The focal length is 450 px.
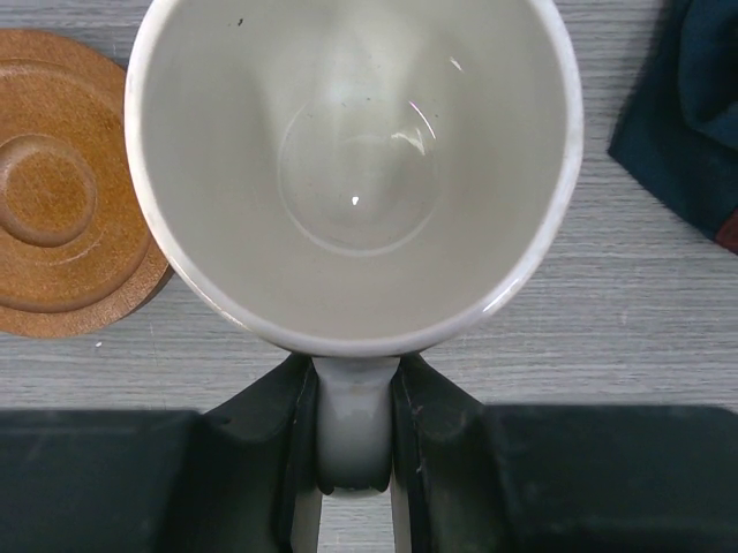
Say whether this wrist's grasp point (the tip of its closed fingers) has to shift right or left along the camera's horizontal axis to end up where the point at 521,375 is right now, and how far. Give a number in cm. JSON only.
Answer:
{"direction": "right", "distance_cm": 6.7}

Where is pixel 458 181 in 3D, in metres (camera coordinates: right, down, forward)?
(0.026, -0.027, 0.123)

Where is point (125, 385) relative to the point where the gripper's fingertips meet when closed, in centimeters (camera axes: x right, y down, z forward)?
(-9.5, 2.5, 3.4)

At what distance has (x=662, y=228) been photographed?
177 mm

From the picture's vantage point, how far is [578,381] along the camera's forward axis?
0.185 m

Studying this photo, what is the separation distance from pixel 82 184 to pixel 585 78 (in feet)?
0.631

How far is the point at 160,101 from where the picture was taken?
0.084 metres

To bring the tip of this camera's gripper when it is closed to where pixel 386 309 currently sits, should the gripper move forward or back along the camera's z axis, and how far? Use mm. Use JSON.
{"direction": "back", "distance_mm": 52}

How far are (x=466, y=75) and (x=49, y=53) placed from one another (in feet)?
0.473

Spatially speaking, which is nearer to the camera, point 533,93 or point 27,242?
point 533,93

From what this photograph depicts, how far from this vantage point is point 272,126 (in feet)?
0.425

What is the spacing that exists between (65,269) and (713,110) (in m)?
0.224

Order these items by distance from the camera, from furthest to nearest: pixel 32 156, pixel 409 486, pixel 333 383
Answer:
1. pixel 32 156
2. pixel 333 383
3. pixel 409 486

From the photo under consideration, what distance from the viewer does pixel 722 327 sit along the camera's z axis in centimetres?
18.3

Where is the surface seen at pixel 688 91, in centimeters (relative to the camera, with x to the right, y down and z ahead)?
(10.3, -6.0, 14.1)

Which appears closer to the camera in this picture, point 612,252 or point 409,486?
point 409,486

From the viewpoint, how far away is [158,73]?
82mm

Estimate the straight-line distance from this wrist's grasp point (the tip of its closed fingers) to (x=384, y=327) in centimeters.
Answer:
6.3

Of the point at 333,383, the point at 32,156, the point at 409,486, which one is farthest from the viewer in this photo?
the point at 32,156

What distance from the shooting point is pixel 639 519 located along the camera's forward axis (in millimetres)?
30

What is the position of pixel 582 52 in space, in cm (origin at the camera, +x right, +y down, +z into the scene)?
(8.3, -8.6, 16.8)

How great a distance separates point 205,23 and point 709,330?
0.685ft

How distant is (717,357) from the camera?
0.184 m

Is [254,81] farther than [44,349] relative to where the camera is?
No

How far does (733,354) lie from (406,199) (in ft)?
0.509

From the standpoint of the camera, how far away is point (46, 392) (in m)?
0.184

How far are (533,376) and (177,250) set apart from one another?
0.153 m
